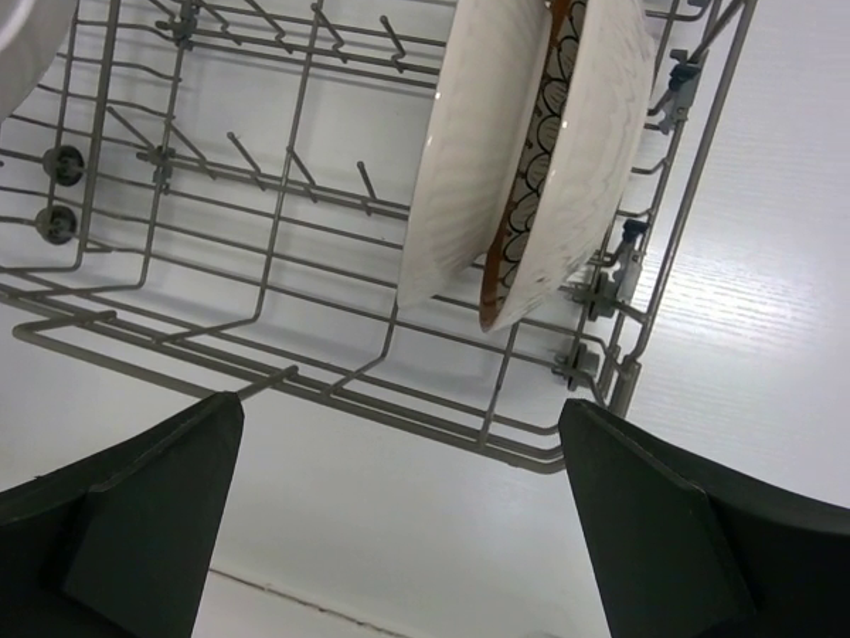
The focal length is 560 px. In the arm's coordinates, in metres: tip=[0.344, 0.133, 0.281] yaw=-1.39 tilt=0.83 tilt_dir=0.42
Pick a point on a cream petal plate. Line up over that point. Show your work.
Cream petal plate: at (502, 24)
Spot straight below the gripper: (494, 336)
Offset right in the image ≈ 0.022 m
Offset up in the image ≈ 0.135 m
Image right, in the arm's axes = (cos(yaw), sin(yaw)) = (cos(-1.39), sin(-1.39)) = (0.180, -0.984)
Image up, in the arm's axes = (-sin(yaw), cos(yaw)) = (0.984, 0.180)
Move = offset right × image right + offset up × image up = 0.022 × (0.180, -0.984) + 0.135 × (0.984, 0.180) = (0.137, 0.003) m
New position = tip + move = (0.344, 0.133) + (0.137, 0.003) = (0.481, 0.136) m
Length of the move = √(0.137² + 0.003²) = 0.137 m
Already lined up (within 0.02 m)? 0.137 ≥ 0.02, so no
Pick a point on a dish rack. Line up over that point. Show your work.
Dish rack: at (167, 204)
Spot straight below the gripper: (494, 336)
Offset right in the image ≈ -0.276 m
Offset up in the image ≈ 0.112 m
Image right, in the arm's axes = (cos(yaw), sin(yaw)) = (cos(-1.39), sin(-1.39)) = (0.180, -0.984)
Image up, in the arm's axes = (-sin(yaw), cos(yaw)) = (0.984, 0.180)
Move = offset right × image right + offset up × image up = -0.276 × (0.180, -0.984) + 0.112 × (0.984, 0.180) = (0.061, 0.292) m
New position = tip + move = (0.344, 0.133) + (0.061, 0.292) = (0.405, 0.425) m
Length of the move = √(0.061² + 0.292²) = 0.298 m
Already lined up (within 0.02 m)? 0.298 ≥ 0.02, so no
